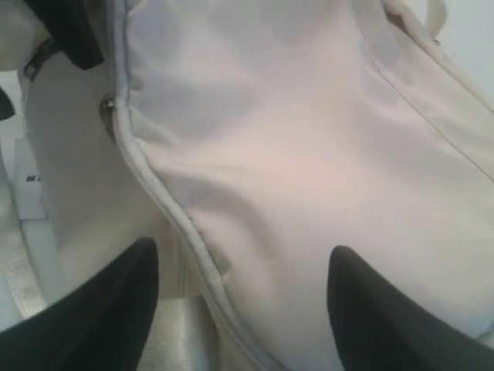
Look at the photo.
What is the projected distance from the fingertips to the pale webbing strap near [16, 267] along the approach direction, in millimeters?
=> 149
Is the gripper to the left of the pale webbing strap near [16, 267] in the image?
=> No.
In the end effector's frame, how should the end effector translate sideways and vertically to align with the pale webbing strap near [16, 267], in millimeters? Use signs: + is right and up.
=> [-173, -100]
